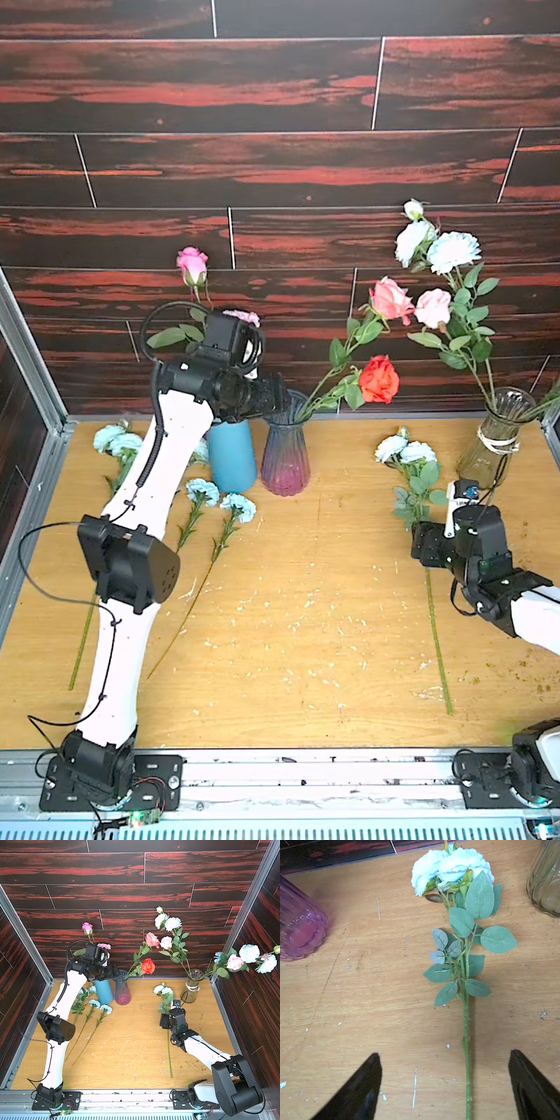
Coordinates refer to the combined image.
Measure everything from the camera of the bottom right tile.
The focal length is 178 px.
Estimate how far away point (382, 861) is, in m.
0.377
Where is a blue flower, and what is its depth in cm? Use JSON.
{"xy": [452, 868], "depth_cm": 22.8}
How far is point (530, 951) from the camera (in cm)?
22.7
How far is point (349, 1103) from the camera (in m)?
0.072
